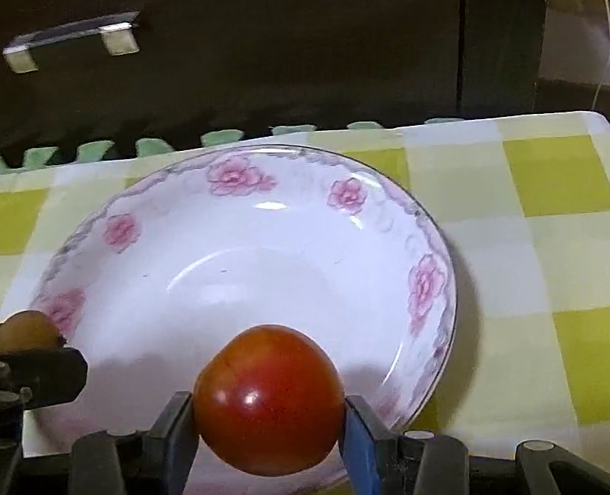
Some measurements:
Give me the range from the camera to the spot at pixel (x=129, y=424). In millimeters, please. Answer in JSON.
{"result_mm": 212}

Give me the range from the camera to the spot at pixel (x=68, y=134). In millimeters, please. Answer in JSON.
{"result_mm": 359}

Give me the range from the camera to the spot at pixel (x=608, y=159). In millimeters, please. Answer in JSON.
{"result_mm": 279}

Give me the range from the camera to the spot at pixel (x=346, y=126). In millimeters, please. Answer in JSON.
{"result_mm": 339}

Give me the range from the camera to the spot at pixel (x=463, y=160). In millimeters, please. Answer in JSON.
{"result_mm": 296}

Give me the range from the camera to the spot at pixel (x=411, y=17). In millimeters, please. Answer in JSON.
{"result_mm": 284}

